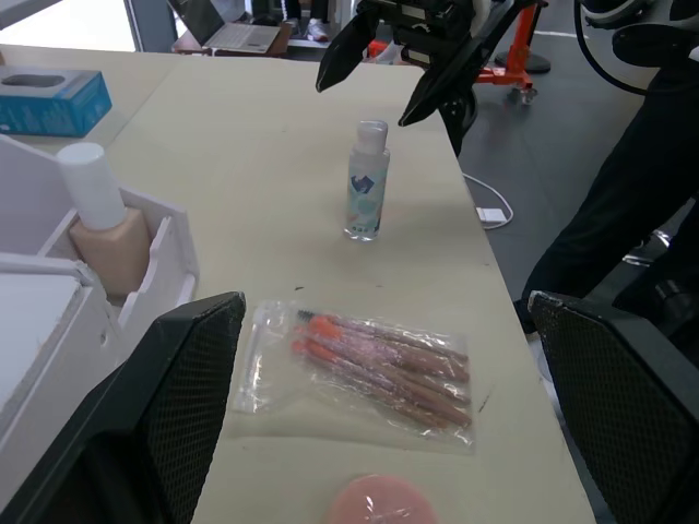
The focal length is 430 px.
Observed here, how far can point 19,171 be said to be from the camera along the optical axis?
0.249 m

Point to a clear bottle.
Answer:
(366, 180)

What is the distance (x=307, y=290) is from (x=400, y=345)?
83mm

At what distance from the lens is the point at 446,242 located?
1.228 feet

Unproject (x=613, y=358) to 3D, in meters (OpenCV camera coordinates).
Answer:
(0.044, 0.017, 0.072)

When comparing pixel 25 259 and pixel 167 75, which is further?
pixel 167 75

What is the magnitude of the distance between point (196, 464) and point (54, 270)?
126mm

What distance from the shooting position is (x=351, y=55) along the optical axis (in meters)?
0.323

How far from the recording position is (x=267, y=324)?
0.302m

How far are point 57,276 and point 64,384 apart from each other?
4.0 centimetres

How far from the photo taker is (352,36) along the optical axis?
1.041 ft

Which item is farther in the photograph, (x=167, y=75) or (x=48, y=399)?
(x=167, y=75)

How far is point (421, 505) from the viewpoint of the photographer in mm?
210

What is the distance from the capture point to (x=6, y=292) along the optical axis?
157 mm

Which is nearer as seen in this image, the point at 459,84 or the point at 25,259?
the point at 25,259

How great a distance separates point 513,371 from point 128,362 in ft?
0.859

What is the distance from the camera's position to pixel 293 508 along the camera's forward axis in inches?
8.54

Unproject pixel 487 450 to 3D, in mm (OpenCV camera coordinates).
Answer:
(77, 109, 242)
